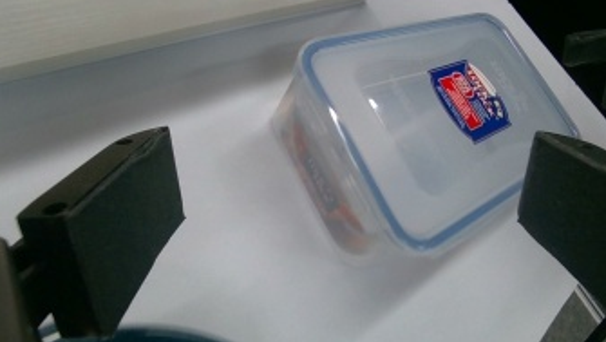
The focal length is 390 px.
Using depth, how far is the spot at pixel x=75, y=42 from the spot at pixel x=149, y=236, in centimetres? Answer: I get 18 cm.
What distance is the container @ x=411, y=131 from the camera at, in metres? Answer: It's 0.20 m away.
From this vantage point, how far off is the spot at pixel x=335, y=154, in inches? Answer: Its depth is about 8 in.
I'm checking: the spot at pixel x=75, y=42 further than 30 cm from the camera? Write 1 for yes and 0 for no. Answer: 0
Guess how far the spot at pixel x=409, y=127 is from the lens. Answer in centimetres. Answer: Somewhere near 20 cm.
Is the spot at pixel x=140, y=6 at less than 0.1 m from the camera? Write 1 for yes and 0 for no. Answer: 0
